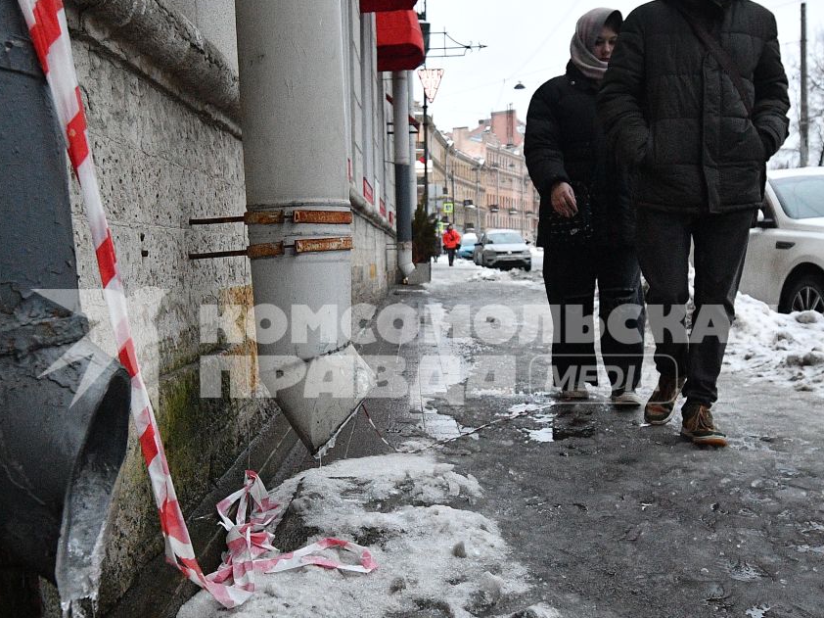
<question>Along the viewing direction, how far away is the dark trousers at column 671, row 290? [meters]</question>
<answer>about 4.140 m</answer>
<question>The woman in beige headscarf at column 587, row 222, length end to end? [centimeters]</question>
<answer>about 164.3 cm</answer>
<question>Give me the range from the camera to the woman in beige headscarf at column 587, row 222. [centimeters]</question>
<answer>about 460.1 cm</answer>
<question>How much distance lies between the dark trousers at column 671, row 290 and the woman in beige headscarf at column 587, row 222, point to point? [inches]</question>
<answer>about 23.9 in</answer>
